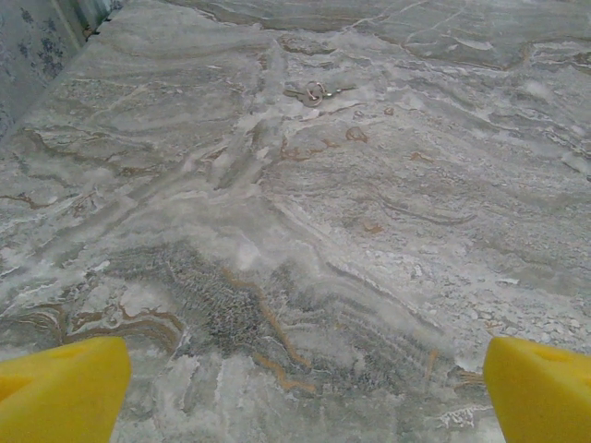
[request] I want to know how far the key seen at (316, 92) is from the camera. I need it in cm. No need to be exact. Say it as you would aloud.
[reply] twenty-six centimetres
[request] please estimate depth for the spot at pixel (467, 388)
I need it in cm. No need to be exact. Say it as you would aloud.
[reply] fourteen centimetres
[request] Could you check which is nearer to the camera, the spot at pixel (19, 17) or the spot at pixel (487, 225)?
[reply] the spot at pixel (487, 225)
